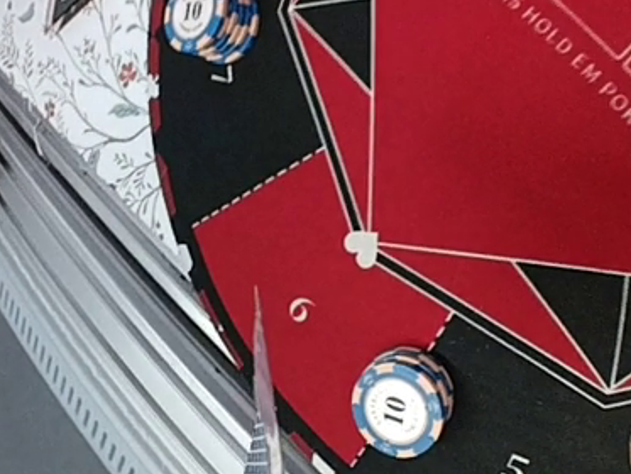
How much farther off is pixel x=406, y=188 than pixel x=621, y=432? No need to be exact. Don't use digits. Answer: four centimetres
How much farther off is pixel x=281, y=244 than pixel x=455, y=298? No need to be exact. Don't use digits. Answer: four centimetres
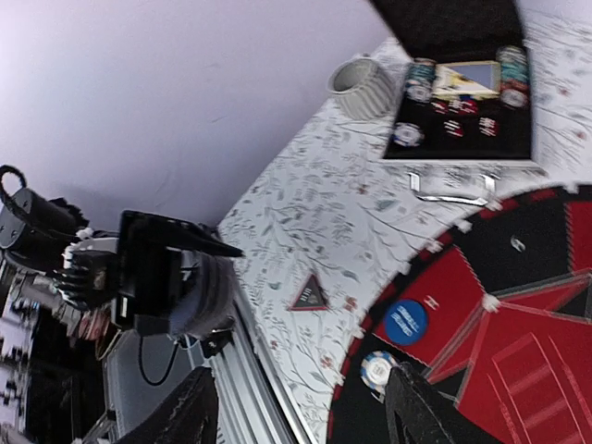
How much farther off is pixel x=182, y=20 than pixel x=561, y=326? No need to be exact. Don't use digits. Answer: twenty-six centimetres
